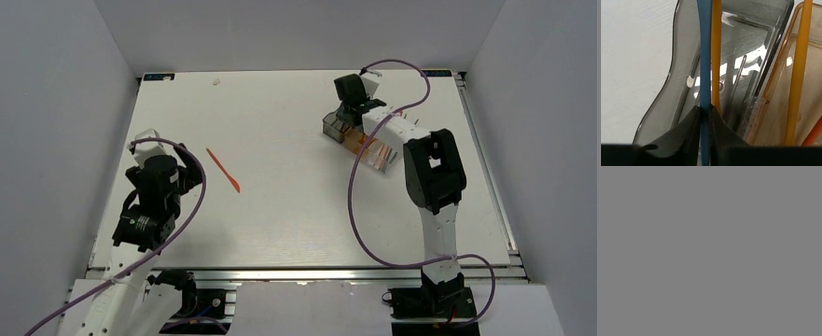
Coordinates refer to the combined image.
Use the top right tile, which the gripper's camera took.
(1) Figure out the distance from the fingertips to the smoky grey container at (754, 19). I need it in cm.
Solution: Roughly 10.5cm.
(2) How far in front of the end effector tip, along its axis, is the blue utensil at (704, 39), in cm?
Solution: 3.0cm in the pointing direction.
